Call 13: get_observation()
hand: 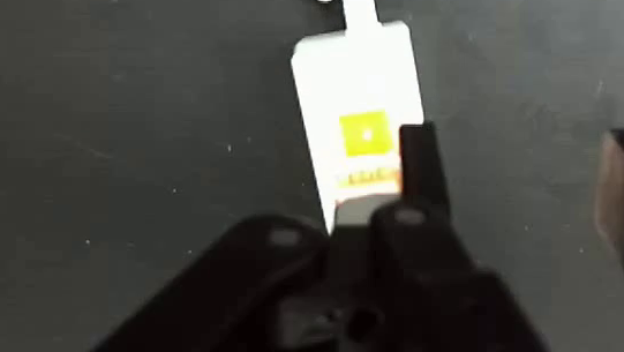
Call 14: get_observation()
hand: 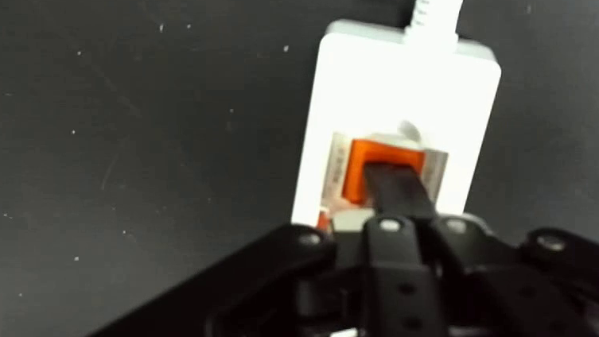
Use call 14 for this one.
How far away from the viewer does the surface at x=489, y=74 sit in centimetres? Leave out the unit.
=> 16.8
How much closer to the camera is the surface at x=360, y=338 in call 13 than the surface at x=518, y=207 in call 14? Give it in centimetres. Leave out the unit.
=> 8.4
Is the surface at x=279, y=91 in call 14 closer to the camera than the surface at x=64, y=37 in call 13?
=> yes
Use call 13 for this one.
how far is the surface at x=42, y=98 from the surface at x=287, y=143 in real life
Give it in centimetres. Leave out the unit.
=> 11.5
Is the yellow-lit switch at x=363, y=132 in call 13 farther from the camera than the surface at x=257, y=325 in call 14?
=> yes
